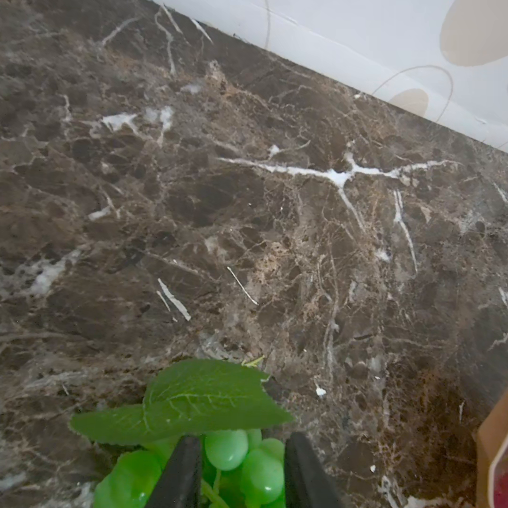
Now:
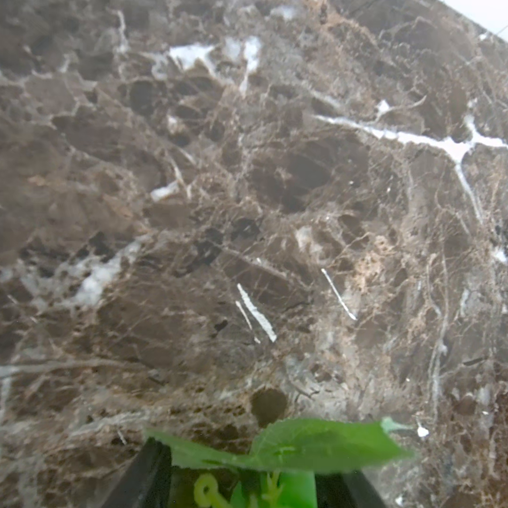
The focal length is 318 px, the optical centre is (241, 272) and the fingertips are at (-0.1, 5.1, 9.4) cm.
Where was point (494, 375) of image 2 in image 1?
[384, 348]
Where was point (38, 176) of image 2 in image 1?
[4, 206]
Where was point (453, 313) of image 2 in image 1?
[343, 299]
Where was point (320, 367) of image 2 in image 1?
[228, 339]
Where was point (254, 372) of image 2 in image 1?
[173, 343]
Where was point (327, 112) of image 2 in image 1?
[228, 155]
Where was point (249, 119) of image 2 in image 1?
[165, 162]
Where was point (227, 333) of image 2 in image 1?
[150, 314]
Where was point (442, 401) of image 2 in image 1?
[336, 367]
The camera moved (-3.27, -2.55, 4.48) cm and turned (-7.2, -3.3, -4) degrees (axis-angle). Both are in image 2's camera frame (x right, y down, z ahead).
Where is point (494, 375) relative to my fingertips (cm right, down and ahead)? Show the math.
In image 1: (384, 348)
Lens distortion: small
Without the rotation = (384, 348) rotated by (7.2, 3.3, 4) degrees = (399, 319)
Parallax in x = 399 - 494 = -95 px
Pixels from centre = 399 - 241 = 158 px
Depth = (focal length × move right - pixels from centre × move ahead) / parallax = (318 × (-3.27) - 158 × 4.48) / (-95) = (-1039.86 - 707.84) / (-95) = -1747.7 / (-95) = 18.4 cm
Right of the camera ≈ 14.7 cm
Down from the camera ≈ 5.6 cm
From the fingertips = (right, down, depth) - fingertips = (14.7, 5.6, 18.4) - (-0.1, 5.1, 9.4) = (14.8, 0.5, 9.0) cm
Between the fingers? no
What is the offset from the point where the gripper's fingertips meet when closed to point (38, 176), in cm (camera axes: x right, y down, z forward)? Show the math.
In image 1: (4, 206)
Lens distortion: small
Without the rotation = (4, 206) rotated by (7.2, 3.3, 4) degrees = (30, 151)
Parallax in y = 151 - 176 = -25 px
Pixels from centre = 151 - 272 = -121 px
Depth = (focal length × move down - pixels from centre × move ahead) / parallax = (318 × (-2.55) - (-121) × 4.48) / (-25) = (-810.9 - (-542.08)) / (-25) = -268.82 / (-25) = 10.8 cm
Right of the camera ≈ -6.9 cm
Down from the camera ≈ -3.1 cm
From the fingertips = (right, down, depth) - fingertips = (-6.9, -3.1, 10.8) - (-0.1, 5.1, 9.4) = (-6.8, -8.2, 1.4) cm
Between the fingers? no
